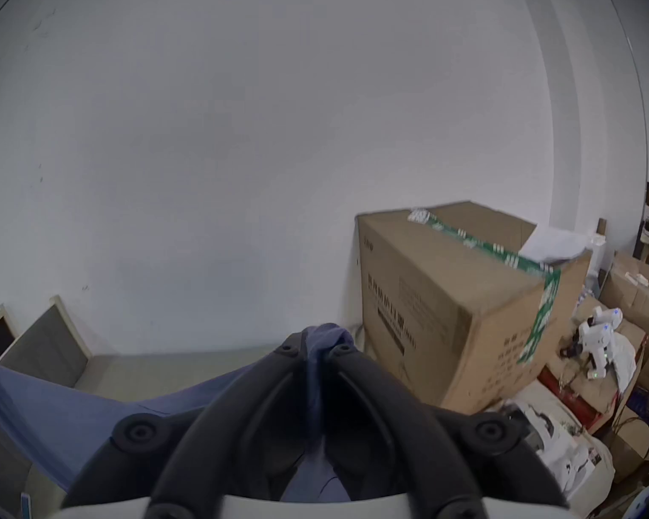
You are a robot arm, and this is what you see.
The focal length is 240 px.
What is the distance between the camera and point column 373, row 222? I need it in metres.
0.812 m
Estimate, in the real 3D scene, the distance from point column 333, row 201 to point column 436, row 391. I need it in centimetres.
67.2 cm
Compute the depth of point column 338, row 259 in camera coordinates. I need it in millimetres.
935 mm
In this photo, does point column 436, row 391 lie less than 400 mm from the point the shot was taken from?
Nope
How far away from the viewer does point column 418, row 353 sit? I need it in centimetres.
56.0 cm
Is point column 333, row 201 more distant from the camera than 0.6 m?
Yep
